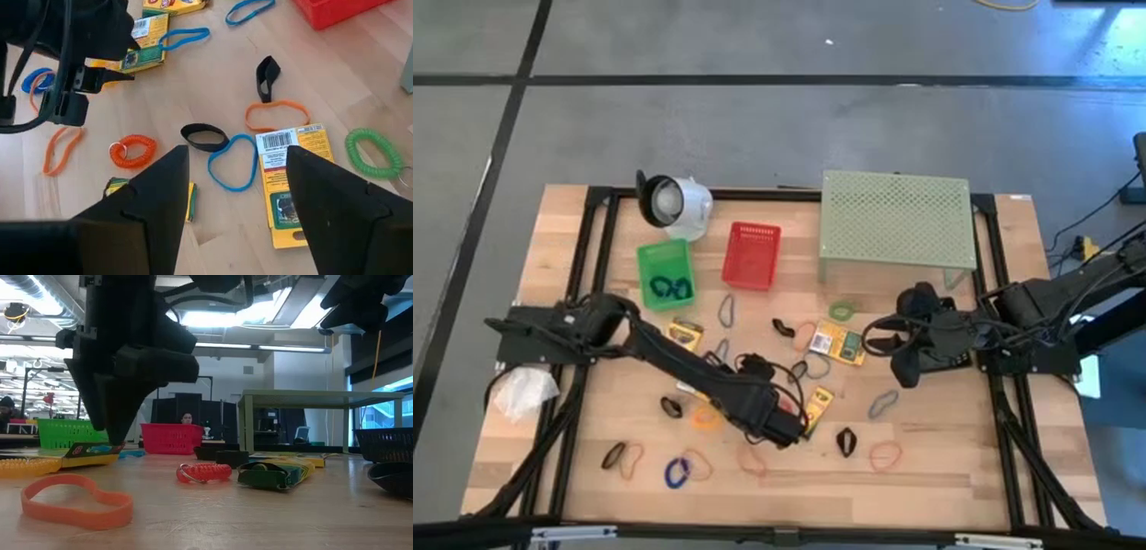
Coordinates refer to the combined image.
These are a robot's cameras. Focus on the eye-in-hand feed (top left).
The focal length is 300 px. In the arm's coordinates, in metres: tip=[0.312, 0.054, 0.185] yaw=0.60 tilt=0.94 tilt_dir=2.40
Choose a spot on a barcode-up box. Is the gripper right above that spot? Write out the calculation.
Barcode-up box: pixel (275, 179)
Going straight down, the gripper lands at: (286, 235)
Offset right in the image ≈ -0.005 m
Offset up in the image ≈ 0.051 m
Image right, in the arm's axes = (cos(yaw), sin(yaw)) = (cos(0.60), sin(0.60)) = (0.825, 0.565)
Image up, in the arm's axes = (-sin(yaw), cos(yaw)) = (-0.565, 0.825)
Move = offset right * image right + offset up * image up = -0.005 * (0.825, 0.565) + 0.051 * (-0.565, 0.825) = (-0.033, 0.039) m
Goal = tip + move = (0.312, 0.054) + (-0.033, 0.039) = (0.279, 0.093) m
Length of the move = sqrt((-0.033)^2 + 0.039^2) = 0.051 m
Lined up (within 0.02 m)? 0.051 >= 0.02, so no
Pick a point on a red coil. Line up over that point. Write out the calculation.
Red coil: pixel (132, 151)
Going straight down, the gripper lands at: (286, 235)
Offset right in the image ≈ -0.172 m
Offset up in the image ≈ 0.102 m
Image right, in the arm's axes = (cos(yaw), sin(yaw)) = (cos(0.60), sin(0.60)) = (0.825, 0.565)
Image up, in the arm's axes = (-sin(yaw), cos(yaw)) = (-0.565, 0.825)
Move = offset right * image right + offset up * image up = -0.172 * (0.825, 0.565) + 0.102 * (-0.565, 0.825) = (-0.200, -0.013) m
Goal = tip + move = (0.312, 0.054) + (-0.200, -0.013) = (0.112, 0.041) m
Length of the move = sqrt((-0.200)^2 + (-0.013)^2) = 0.200 m
Lined up to begin with (within 0.02 m)? 0.200 >= 0.02, so no
